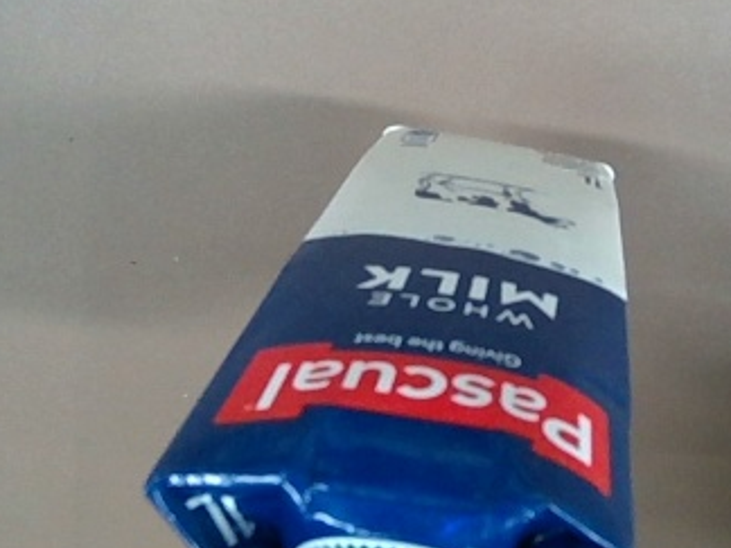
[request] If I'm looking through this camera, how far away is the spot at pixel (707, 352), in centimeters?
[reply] Depth: 39.3 cm.
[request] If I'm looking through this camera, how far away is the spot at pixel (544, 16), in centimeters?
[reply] Depth: 35.5 cm.
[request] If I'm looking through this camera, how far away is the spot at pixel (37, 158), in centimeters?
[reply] Depth: 39.8 cm.
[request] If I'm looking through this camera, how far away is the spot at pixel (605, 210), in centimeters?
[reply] Depth: 21.1 cm.
